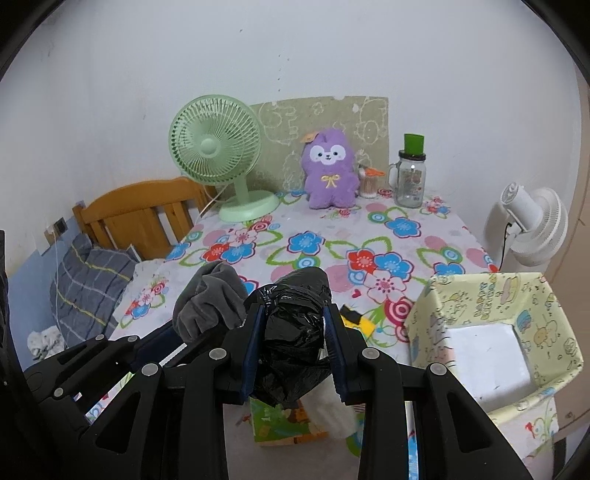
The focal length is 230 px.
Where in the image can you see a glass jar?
(409, 181)

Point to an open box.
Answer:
(494, 307)

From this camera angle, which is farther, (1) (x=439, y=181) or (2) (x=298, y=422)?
(1) (x=439, y=181)

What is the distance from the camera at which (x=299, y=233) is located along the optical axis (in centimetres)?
47.7

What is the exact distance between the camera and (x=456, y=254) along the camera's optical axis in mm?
355

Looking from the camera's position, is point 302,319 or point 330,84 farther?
point 330,84

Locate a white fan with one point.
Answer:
(531,222)

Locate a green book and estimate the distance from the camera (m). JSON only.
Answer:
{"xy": [280, 421], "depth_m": 0.169}

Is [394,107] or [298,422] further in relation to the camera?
[394,107]

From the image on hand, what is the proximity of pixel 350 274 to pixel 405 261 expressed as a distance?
10.5 centimetres

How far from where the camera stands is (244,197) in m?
0.589

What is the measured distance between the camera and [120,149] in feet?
2.082

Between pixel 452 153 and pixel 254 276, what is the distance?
675 mm

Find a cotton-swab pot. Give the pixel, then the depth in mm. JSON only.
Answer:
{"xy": [369, 187], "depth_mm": 567}

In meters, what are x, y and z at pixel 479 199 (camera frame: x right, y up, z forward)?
(0.657, 0.188, 0.585)

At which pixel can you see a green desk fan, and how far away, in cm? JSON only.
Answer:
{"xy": [218, 148], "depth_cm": 41.2}

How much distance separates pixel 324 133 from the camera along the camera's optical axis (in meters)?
0.556

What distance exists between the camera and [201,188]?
67.3 cm

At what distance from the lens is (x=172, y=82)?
19.37 inches

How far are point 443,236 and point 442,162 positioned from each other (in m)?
0.319

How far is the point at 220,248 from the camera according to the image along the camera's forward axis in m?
0.470

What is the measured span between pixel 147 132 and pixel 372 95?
74.0 centimetres

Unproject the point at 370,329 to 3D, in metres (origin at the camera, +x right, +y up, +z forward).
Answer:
(0.091, -0.090, 0.248)
